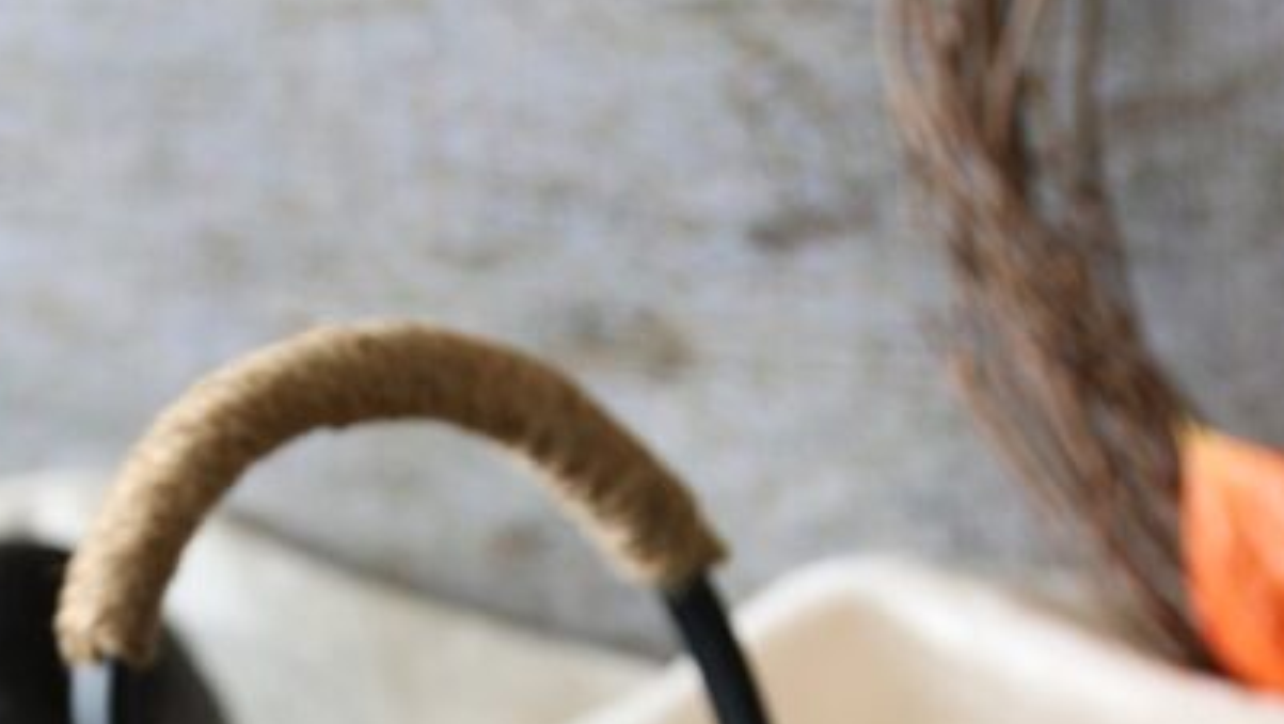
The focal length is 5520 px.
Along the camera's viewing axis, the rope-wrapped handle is 887 millimeters out.
